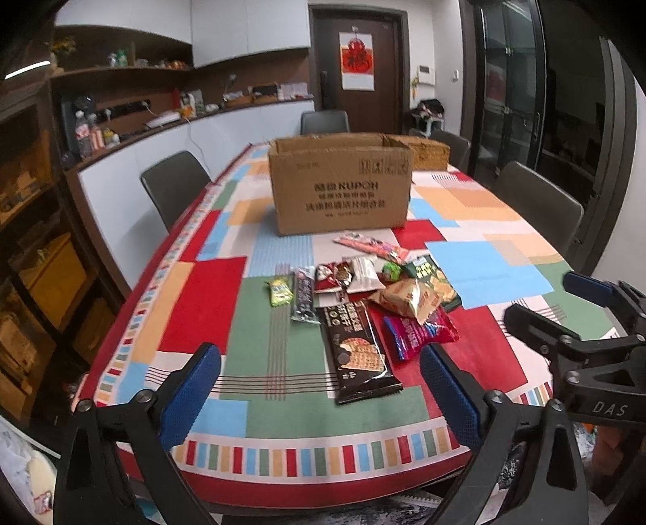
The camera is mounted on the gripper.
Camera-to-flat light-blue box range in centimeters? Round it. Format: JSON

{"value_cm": null}

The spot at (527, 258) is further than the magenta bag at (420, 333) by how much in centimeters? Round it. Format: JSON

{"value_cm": 12}

